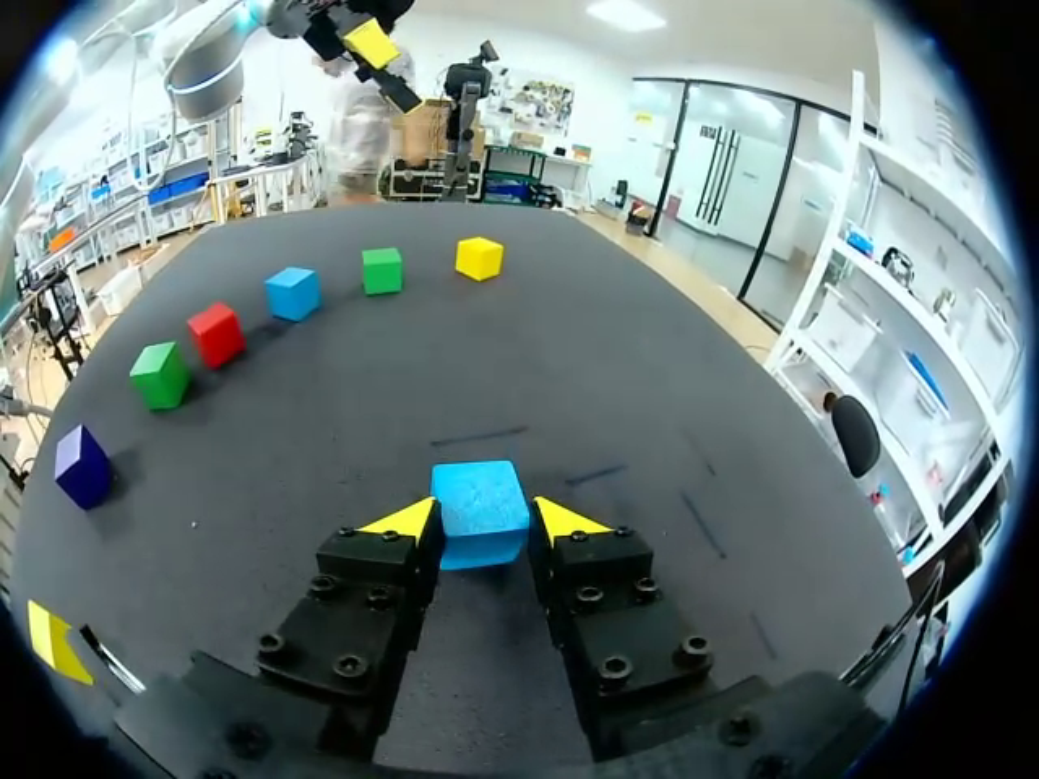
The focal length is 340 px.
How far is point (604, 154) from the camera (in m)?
3.845
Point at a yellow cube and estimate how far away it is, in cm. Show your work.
Pixel: (481, 258)
Endpoints: (456, 256), (501, 262)
Size in pixels = sqrt((501 - 456)^2 + (262 - 256)^2) = 45 px
Real size ≈ 4.2 cm
Depth = focal length * real size / size in pixels = 340 * 4.2 / 45 = 31.7 cm
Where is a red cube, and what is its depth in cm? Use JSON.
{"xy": [215, 328], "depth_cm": 16.2}
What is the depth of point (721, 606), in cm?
10.6
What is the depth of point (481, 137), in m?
2.945
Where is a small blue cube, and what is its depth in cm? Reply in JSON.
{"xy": [294, 291], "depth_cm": 21.0}
